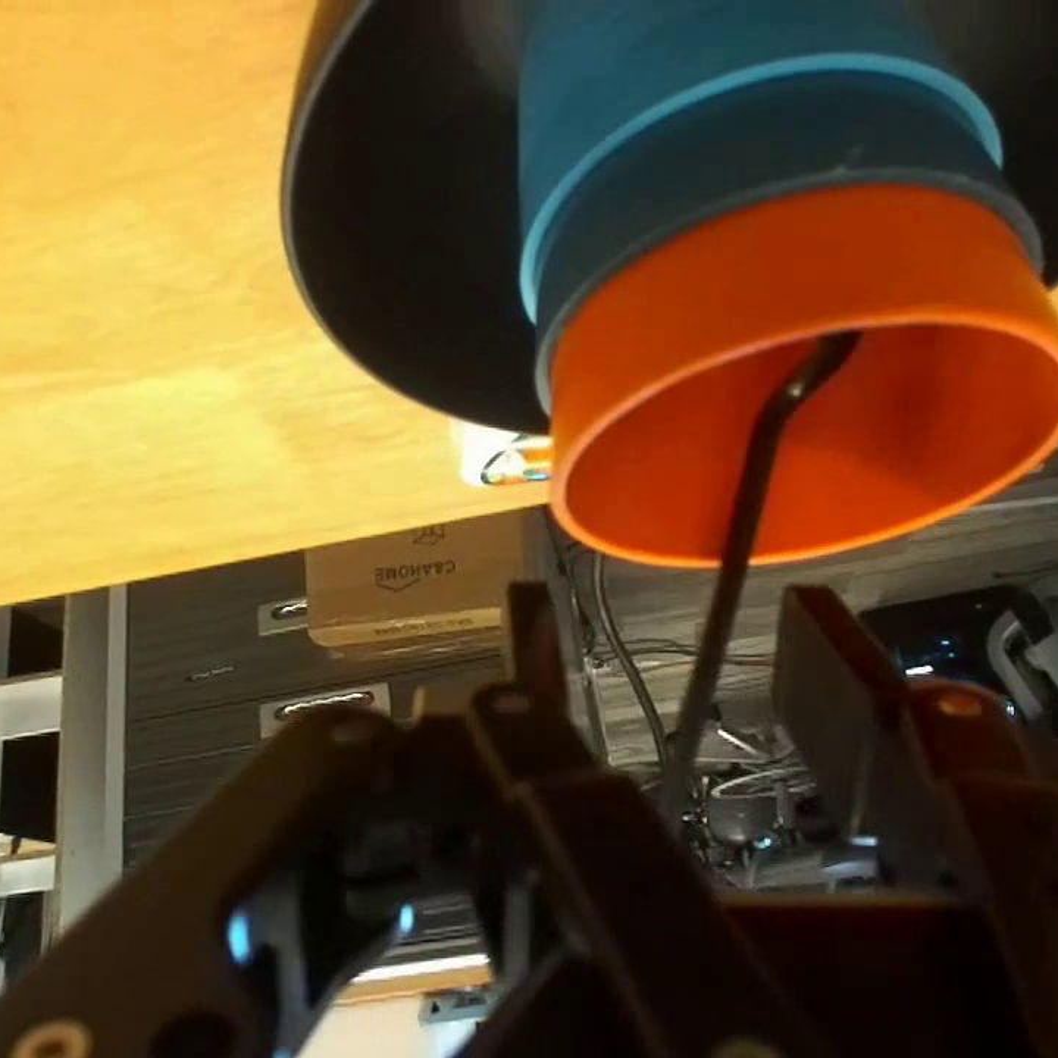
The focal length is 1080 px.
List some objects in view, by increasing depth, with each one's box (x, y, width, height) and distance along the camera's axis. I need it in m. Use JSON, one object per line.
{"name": "blue cup", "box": [517, 0, 484, 329], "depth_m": 0.168}
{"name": "cardboard box", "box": [306, 513, 220, 138], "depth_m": 1.585}
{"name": "black drawer cabinet", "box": [123, 657, 378, 206], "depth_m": 1.681}
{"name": "black drawer cabinet", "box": [128, 553, 281, 157], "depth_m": 1.750}

